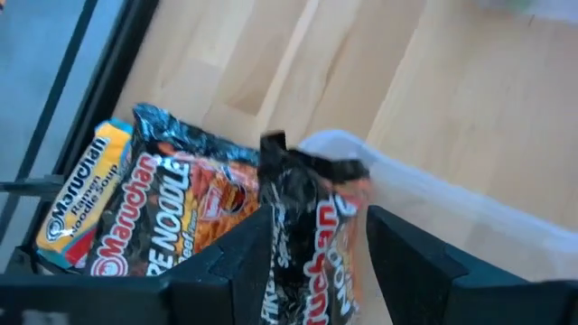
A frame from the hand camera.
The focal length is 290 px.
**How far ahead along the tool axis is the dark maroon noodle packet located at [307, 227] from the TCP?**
6 mm.

